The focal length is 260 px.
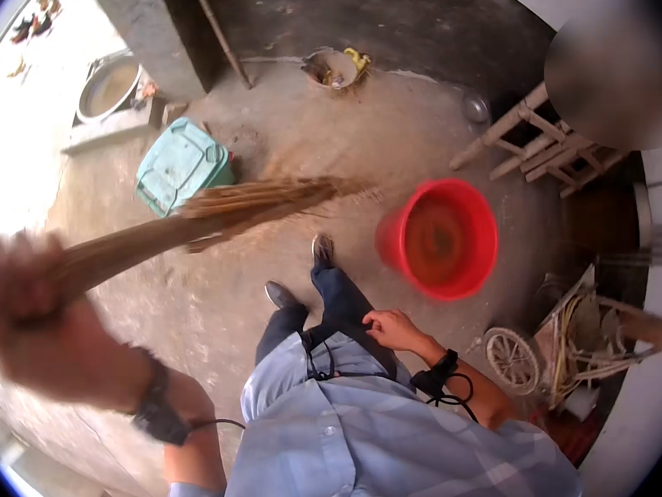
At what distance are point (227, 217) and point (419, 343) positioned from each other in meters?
0.402

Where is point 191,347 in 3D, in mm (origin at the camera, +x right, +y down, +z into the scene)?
(-816, 592, 1302)

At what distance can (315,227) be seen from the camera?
1.420m

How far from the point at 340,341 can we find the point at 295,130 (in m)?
1.262

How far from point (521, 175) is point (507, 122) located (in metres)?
0.971

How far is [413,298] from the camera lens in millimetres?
1547

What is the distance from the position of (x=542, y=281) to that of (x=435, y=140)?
158.1cm

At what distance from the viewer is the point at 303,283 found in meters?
1.404

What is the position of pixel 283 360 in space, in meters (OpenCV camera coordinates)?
(-0.092, 0.219, 0.472)

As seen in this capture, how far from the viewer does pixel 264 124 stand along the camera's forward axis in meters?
1.373

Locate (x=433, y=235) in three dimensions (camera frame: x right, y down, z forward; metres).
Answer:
(0.475, -0.058, 1.152)

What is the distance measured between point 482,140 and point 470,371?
1.254 meters

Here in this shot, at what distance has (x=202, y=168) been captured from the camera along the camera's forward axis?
0.878m

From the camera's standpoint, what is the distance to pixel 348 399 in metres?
0.296

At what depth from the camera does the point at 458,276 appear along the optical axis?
3.636ft

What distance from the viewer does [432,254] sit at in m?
1.163

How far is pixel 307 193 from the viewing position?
46.5cm

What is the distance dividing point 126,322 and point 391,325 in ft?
5.419
